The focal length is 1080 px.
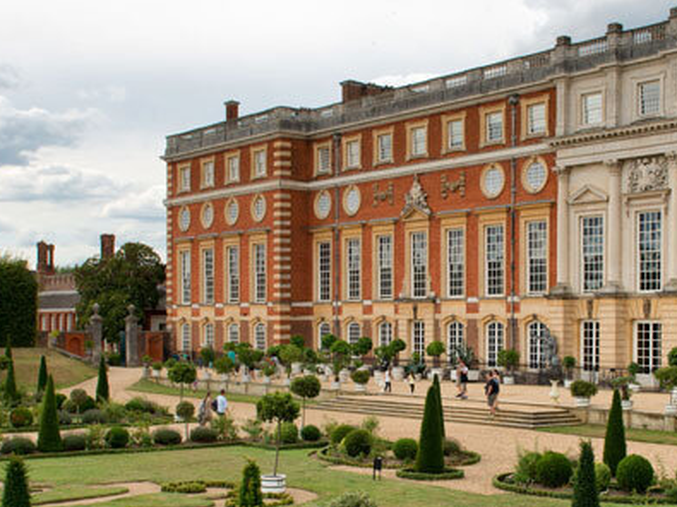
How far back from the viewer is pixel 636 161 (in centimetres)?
4175

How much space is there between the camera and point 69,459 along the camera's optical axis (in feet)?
93.9

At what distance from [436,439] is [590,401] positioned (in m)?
14.0

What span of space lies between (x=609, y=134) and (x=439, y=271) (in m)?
11.8

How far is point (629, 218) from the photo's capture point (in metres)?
42.2

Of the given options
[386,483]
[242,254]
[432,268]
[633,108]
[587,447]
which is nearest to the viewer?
[587,447]

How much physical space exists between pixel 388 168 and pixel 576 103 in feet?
40.6

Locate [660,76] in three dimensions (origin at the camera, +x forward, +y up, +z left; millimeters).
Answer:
(41176, 6797, -12385)

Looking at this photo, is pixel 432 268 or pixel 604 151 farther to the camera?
pixel 432 268

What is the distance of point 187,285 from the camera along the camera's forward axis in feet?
218

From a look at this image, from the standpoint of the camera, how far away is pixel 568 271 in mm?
44439

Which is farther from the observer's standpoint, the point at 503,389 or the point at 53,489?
the point at 503,389

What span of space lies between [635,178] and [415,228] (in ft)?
42.8

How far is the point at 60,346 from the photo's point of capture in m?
75.3

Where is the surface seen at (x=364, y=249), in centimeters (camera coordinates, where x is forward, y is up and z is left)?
(5530, 19, -137)

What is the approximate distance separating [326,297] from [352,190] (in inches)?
233

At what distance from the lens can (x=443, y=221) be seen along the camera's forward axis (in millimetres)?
50715

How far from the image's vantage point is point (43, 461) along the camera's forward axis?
28.2m

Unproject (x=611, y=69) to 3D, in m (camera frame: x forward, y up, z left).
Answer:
(42.56, 7.26, -10.79)

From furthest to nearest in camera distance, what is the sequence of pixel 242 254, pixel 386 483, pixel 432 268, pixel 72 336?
pixel 72 336 > pixel 242 254 > pixel 432 268 > pixel 386 483

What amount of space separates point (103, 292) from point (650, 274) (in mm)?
40038

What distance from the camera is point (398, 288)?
53119 mm

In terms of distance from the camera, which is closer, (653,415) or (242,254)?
(653,415)
